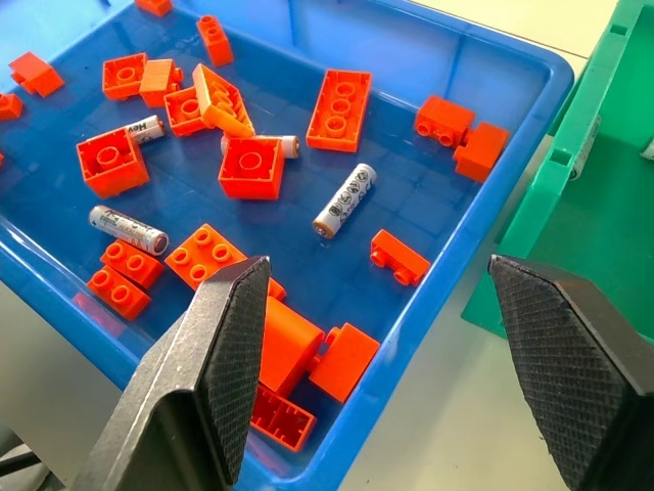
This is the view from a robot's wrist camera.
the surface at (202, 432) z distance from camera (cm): 6.1
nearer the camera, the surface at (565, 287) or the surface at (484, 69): surface at (565, 287)
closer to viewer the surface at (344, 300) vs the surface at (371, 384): surface at (371, 384)
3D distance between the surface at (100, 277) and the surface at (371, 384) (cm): 15.4
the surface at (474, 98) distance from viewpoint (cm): 24.0
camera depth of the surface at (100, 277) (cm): 21.0
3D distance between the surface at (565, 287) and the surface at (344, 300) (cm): 14.1
